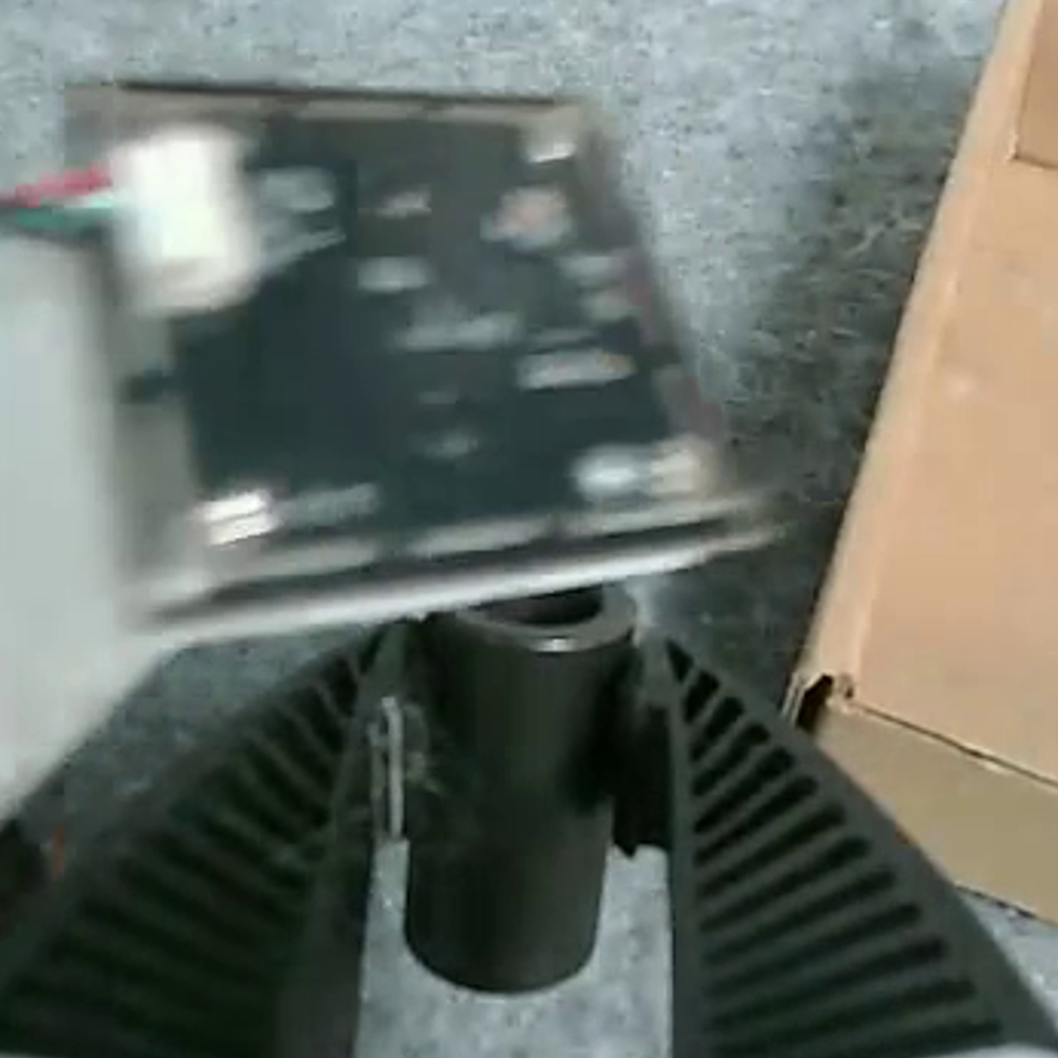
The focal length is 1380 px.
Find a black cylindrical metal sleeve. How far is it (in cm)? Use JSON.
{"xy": [524, 680], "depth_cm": 11.5}
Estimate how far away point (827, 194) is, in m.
0.27
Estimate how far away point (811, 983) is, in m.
0.09
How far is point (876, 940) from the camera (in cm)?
8.9
